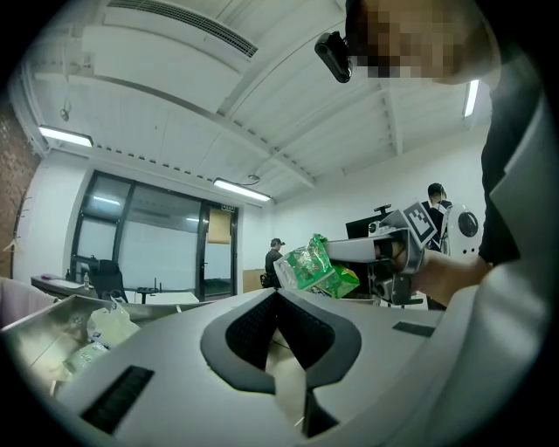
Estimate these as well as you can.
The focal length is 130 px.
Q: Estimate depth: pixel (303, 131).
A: 5.7 feet
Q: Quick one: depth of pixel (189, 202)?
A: 8.6 feet
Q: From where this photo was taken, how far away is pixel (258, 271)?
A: 10.2 feet
